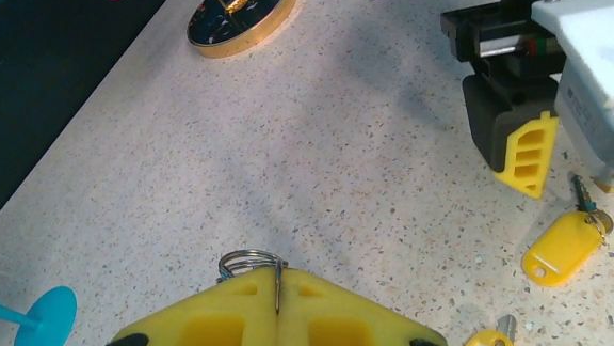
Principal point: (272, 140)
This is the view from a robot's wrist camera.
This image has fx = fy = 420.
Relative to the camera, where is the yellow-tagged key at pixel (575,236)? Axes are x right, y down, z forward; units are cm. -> (16.4, 5.2, 22.3)
